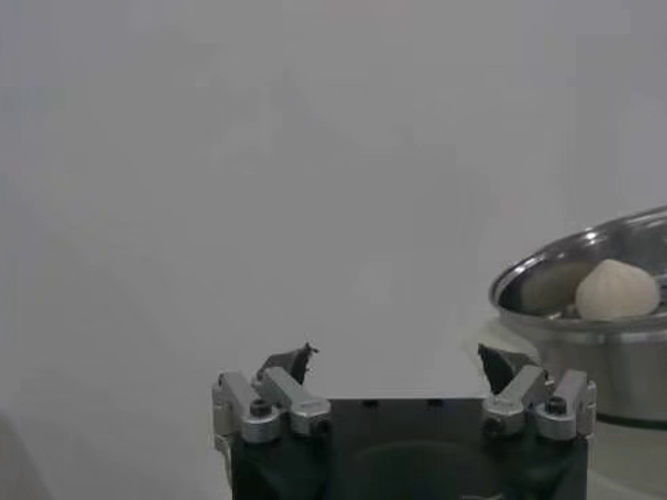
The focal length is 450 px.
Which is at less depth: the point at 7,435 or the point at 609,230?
the point at 609,230
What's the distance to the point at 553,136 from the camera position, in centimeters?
63.9 cm
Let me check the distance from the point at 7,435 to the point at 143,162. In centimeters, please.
44.8 cm
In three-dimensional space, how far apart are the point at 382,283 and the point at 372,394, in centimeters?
17.7 cm
